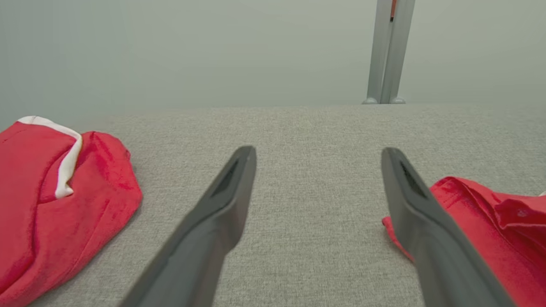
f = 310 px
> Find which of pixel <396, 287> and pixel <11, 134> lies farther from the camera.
Pixel <11, 134>.
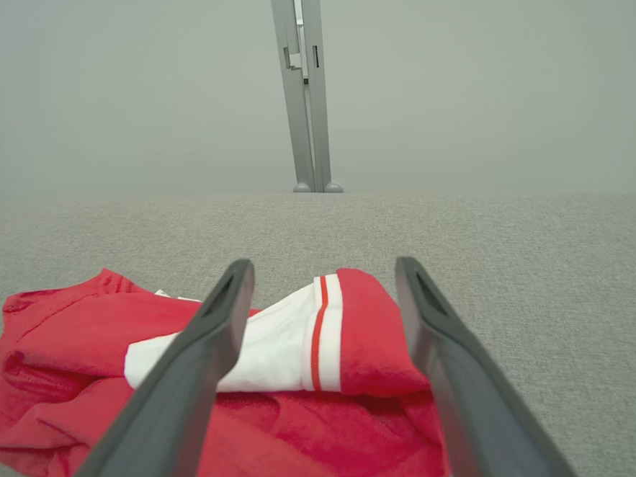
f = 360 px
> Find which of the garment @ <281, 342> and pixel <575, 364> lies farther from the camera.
Pixel <575, 364>.
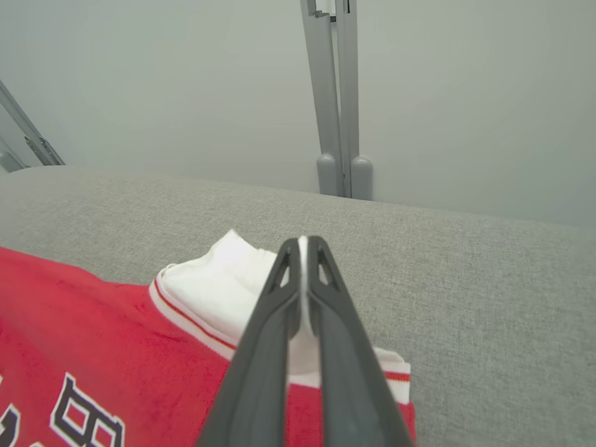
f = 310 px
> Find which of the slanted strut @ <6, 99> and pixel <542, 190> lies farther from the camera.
The slanted strut @ <6, 99>.
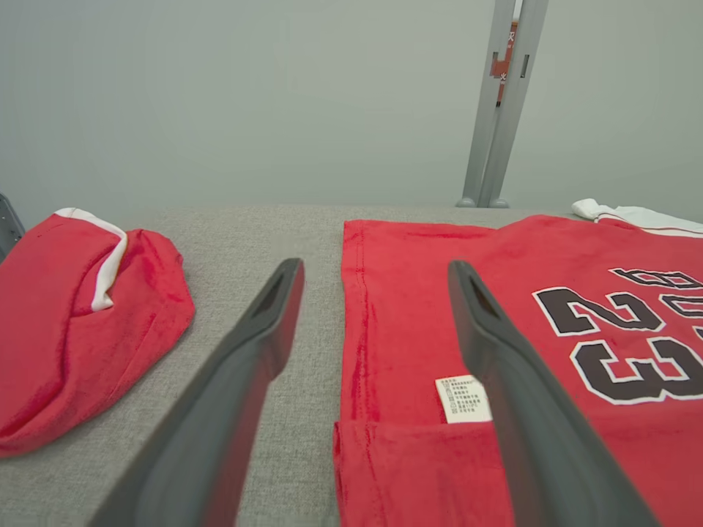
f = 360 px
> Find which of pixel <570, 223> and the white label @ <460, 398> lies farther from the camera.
Pixel <570, 223>.
